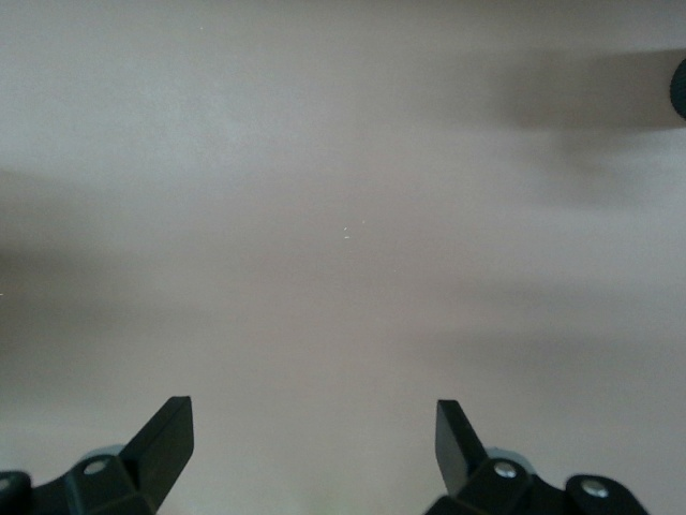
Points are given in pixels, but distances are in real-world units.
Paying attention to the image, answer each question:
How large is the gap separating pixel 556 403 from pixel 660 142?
39.1 centimetres

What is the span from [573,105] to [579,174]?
89 mm

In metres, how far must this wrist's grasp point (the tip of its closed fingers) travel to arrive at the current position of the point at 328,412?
0.510

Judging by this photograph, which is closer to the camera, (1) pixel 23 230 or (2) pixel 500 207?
(2) pixel 500 207

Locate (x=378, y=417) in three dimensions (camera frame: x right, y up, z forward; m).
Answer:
(0.051, -0.245, 0.638)

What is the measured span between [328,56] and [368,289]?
32.0 cm

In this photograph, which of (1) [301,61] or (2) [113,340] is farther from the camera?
(2) [113,340]

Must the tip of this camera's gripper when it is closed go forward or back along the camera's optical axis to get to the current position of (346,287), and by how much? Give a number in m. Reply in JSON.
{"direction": "forward", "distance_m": 0.439}

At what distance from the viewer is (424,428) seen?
0.637 metres

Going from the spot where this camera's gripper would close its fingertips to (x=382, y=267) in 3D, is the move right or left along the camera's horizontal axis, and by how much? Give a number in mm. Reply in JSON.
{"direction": "right", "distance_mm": 63}

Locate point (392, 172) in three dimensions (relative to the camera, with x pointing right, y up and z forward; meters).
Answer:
(0.064, 0.119, 0.568)

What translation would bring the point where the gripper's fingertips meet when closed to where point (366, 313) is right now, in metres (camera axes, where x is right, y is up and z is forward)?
(0.041, -0.020, 0.444)

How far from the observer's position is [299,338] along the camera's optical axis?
2.040ft

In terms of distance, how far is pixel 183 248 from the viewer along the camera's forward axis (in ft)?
1.990

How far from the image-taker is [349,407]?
25.11 inches

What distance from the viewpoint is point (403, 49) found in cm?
53.7

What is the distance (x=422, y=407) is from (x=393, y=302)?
173mm

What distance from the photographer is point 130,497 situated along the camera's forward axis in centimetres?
9.5

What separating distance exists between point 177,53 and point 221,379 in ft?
1.555

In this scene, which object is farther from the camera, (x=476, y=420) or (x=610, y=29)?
(x=476, y=420)

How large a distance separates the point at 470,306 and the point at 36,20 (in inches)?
28.12

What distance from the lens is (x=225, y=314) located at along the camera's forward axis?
2.041 feet

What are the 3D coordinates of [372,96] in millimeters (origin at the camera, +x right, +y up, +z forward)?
(36, 217, 550)

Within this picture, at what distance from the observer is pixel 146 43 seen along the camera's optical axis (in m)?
0.555

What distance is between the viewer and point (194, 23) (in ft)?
1.792
